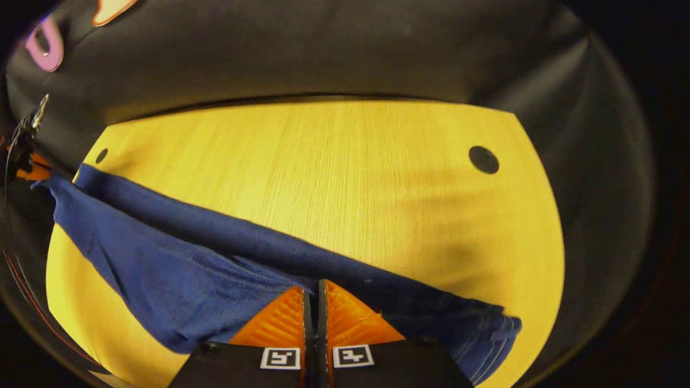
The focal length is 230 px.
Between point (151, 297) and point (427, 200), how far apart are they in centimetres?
33.2

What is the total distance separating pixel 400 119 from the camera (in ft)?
1.127

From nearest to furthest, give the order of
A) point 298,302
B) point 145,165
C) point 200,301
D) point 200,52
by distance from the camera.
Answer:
point 298,302 → point 200,301 → point 200,52 → point 145,165

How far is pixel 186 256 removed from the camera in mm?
169

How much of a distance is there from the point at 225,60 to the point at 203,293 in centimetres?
33.0

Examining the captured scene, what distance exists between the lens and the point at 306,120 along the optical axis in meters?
0.338

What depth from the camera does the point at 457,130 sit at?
335mm

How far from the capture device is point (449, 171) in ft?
0.968

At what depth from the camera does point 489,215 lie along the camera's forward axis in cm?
26.2

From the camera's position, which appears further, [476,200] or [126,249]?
[476,200]

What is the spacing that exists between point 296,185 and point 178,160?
21.2 cm

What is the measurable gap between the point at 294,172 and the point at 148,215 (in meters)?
0.195

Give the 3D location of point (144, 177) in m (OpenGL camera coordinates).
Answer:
(-0.334, 0.030, -0.273)

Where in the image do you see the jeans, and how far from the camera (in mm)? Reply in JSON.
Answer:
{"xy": [163, 274], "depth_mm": 155}

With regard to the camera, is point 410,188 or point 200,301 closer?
point 200,301

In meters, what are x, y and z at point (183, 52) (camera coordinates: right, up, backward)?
(-0.214, 0.224, -0.196)

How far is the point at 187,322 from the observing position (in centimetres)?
13.1

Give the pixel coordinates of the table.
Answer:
(319, 161)

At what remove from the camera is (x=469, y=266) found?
0.228 meters
